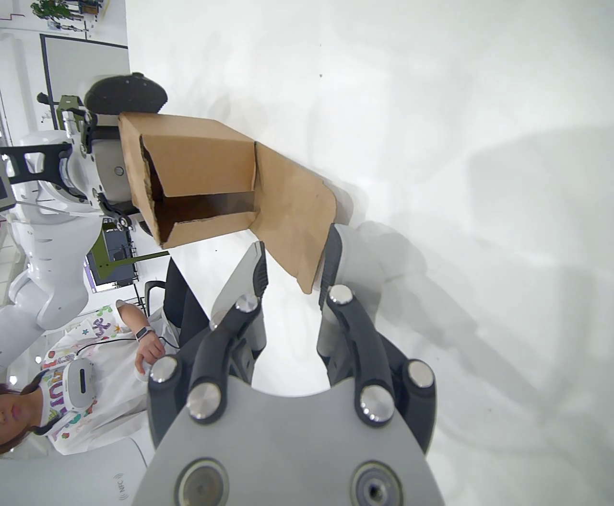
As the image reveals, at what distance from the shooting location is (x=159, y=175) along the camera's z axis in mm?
141

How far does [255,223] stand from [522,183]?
176mm

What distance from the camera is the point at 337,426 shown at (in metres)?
0.054

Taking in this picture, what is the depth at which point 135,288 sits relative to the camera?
4258 millimetres

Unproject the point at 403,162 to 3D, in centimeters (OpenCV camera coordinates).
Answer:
(4.7, -3.5, 9.9)

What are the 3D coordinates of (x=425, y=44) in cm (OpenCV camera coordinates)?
(4.9, -7.5, 8.1)

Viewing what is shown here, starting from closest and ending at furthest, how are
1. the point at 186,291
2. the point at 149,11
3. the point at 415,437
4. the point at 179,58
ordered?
1. the point at 415,437
2. the point at 179,58
3. the point at 149,11
4. the point at 186,291

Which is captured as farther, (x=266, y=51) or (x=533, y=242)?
(x=266, y=51)

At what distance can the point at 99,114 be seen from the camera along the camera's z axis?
0.570 feet

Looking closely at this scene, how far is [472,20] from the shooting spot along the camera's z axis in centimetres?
6.8

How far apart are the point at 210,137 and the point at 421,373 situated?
17.1 centimetres

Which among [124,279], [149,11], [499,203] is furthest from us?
[124,279]

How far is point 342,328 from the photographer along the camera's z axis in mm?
75

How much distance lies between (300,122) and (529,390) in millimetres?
171

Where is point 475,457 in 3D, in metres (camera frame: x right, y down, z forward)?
(0.089, 0.107, 0.099)

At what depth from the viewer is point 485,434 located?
3.68 inches

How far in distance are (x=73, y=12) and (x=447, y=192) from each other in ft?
20.833

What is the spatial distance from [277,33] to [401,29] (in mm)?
88

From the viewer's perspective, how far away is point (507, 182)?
0.238 ft

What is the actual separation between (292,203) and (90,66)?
1.704 metres

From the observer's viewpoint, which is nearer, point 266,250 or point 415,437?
point 415,437

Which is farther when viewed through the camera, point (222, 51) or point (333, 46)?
point (222, 51)

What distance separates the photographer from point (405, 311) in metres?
0.114
